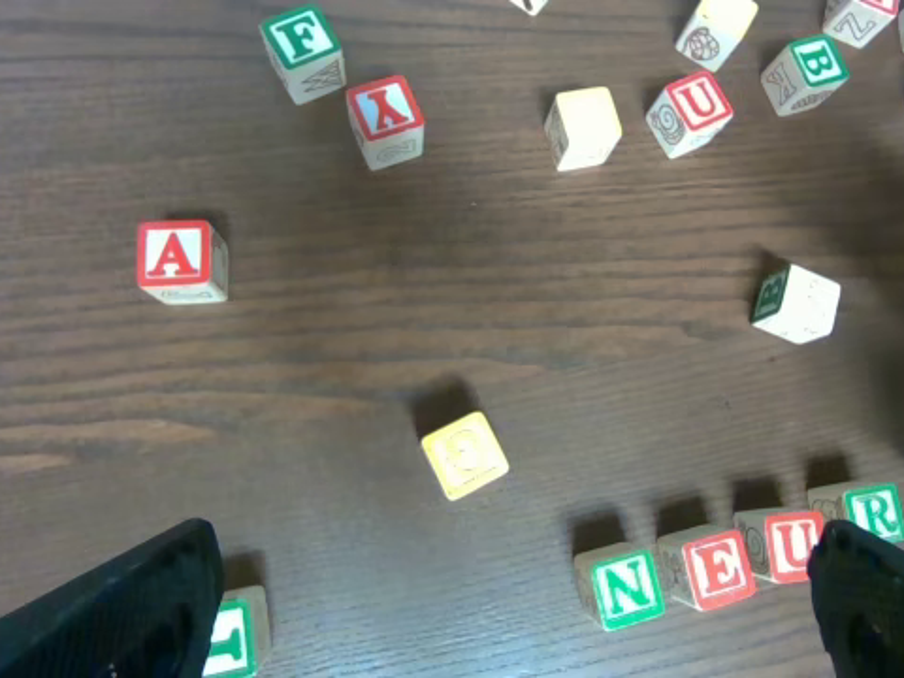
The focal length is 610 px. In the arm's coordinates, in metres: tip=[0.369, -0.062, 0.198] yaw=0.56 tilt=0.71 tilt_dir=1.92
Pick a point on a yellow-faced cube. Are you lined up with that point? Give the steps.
Yellow-faced cube: pixel (466, 458)
Going straight down, the gripper lands at: (430, 510)
Error right in the image ≈ 0.013 m
Error up in the image ≈ 0.023 m
Image right, in the arm's axes = (cos(yaw), sin(yaw)) = (cos(0.56), sin(0.56)) = (0.847, 0.531)
Image up, in the arm's axes = (-sin(yaw), cos(yaw)) = (-0.531, 0.847)
Move = error right × image right + error up × image up = 0.013 × (0.847, 0.531) + 0.023 × (-0.531, 0.847) = (-0.001, 0.026) m
New position = tip + move = (0.369, -0.062) + (-0.001, 0.026) = (0.368, -0.036) m
Length of the move = √((-0.001)² + 0.026²) = 0.026 m
Lined up (within 0.02 m)? 0.026 ≥ 0.02, so no
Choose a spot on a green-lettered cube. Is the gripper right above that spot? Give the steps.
Green-lettered cube: pixel (300, 36)
Going straight down, the gripper lands at: (430, 510)
Error right in the image ≈ -0.073 m
Error up in the image ≈ 0.222 m
Image right, in the arm's axes = (cos(yaw), sin(yaw)) = (cos(0.56), sin(0.56)) = (0.847, 0.531)
Image up, in the arm's axes = (-sin(yaw), cos(yaw)) = (-0.531, 0.847)
Move = error right × image right + error up × image up = -0.073 × (0.847, 0.531) + 0.222 × (-0.531, 0.847) = (-0.180, 0.149) m
New position = tip + move = (0.369, -0.062) + (-0.180, 0.149) = (0.189, 0.087) m
Length of the move = √((-0.180)² + 0.149²) = 0.234 m
Lined up (within 0.02 m)? 0.234 ≥ 0.02, so no
